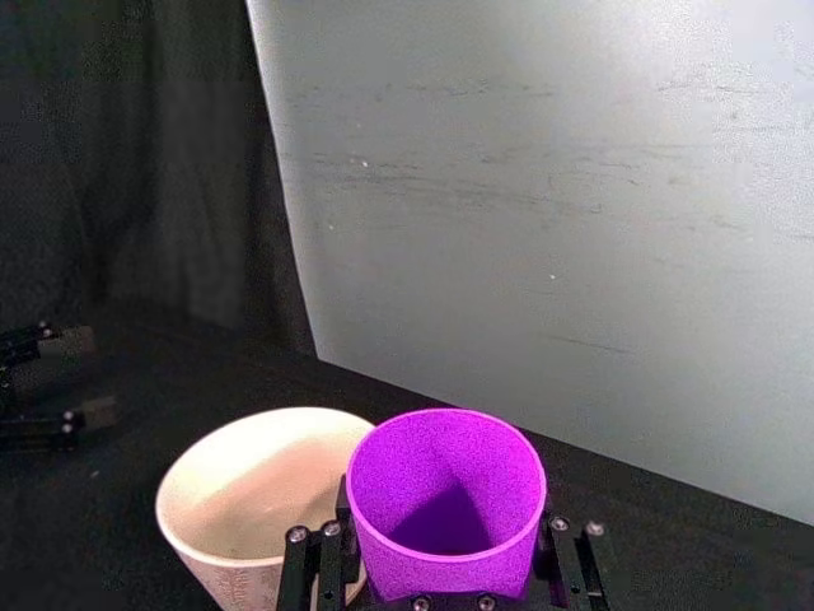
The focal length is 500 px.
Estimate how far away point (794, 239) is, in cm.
53.0
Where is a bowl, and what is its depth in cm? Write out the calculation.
Location: (248, 489)
Edges: (197, 578), (306, 408)
Size in pixels = sqrt((306 - 197)**2 + (578 - 408)**2) = 202 px
Physical size ~ 12.3 cm
Depth = focal length * physical size / size in pixels = 500 * 12.3 / 202 = 30.4 cm
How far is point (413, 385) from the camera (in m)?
0.92
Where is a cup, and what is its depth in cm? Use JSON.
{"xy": [445, 489], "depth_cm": 16.0}
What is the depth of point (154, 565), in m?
0.33
